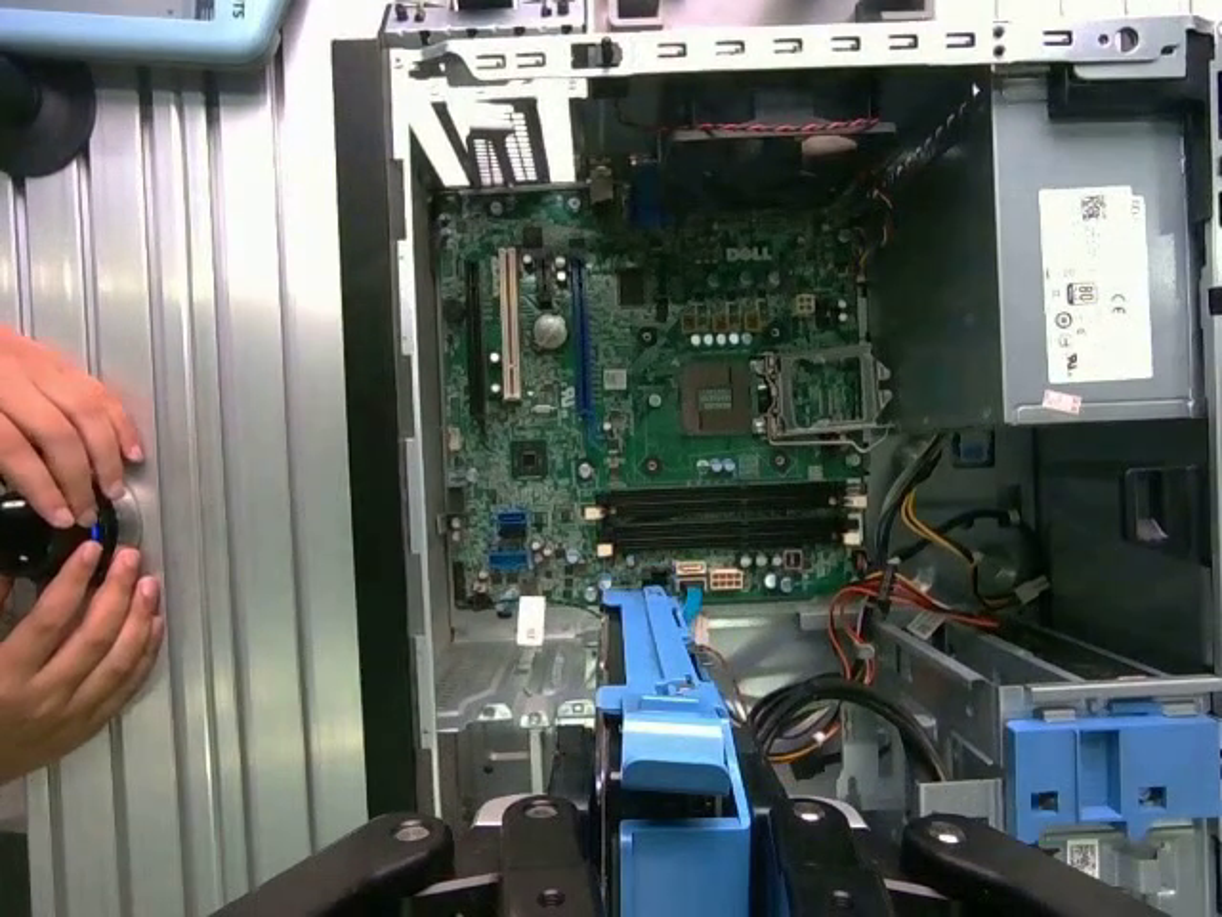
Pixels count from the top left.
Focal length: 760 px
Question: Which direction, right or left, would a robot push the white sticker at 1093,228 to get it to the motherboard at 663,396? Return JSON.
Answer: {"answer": "left"}

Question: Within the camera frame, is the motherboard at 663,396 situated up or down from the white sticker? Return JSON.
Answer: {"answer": "down"}

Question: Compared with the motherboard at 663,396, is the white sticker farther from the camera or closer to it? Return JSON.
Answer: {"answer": "closer"}

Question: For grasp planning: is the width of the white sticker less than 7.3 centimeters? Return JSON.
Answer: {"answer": true}

